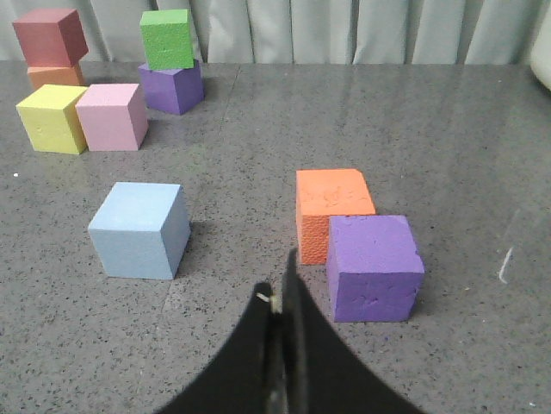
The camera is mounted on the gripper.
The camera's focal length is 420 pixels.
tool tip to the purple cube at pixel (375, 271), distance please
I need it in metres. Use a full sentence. The distance separating the purple cube at pixel (375, 271) from the fingertips is 0.191 metres.
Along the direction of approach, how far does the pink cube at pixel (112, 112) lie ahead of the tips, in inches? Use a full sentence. For the fingertips to be even with the pink cube at pixel (112, 112), the arm must advance 15.6 inches.
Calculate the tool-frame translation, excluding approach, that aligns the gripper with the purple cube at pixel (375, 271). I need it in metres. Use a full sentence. The alignment correction needed for the purple cube at pixel (375, 271) in gripper coordinates is 0.067 metres to the right and 0.080 metres down.
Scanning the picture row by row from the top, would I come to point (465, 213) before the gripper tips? Yes.
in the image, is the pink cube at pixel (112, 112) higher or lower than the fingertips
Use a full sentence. The pink cube at pixel (112, 112) is higher in the image.
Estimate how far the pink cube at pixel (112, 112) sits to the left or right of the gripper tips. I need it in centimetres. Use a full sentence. With respect to the gripper tips, the lateral displacement of the pink cube at pixel (112, 112) is 19.1 centimetres to the left.
